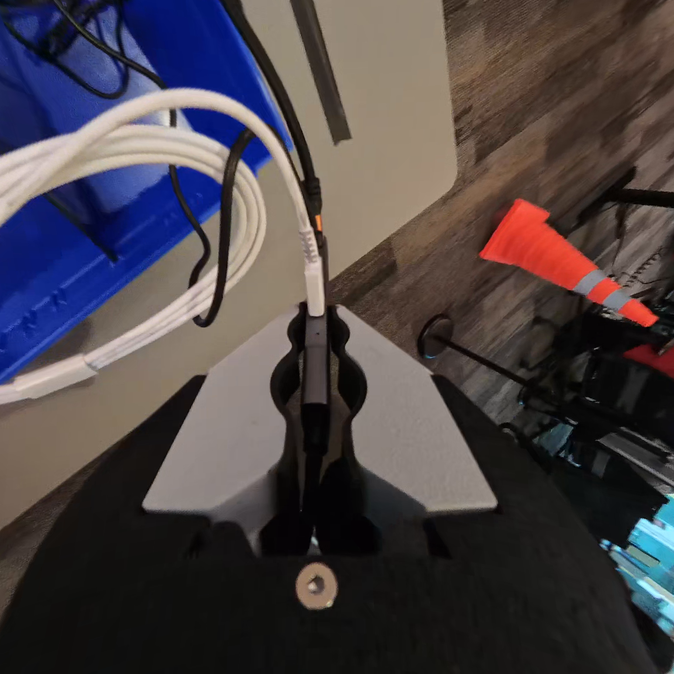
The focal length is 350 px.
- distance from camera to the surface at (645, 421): 220 cm.
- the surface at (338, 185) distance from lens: 40 cm.
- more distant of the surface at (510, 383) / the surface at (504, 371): The surface at (510, 383).
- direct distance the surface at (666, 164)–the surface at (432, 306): 241 cm.
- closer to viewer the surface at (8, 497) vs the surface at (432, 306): The surface at (8, 497).
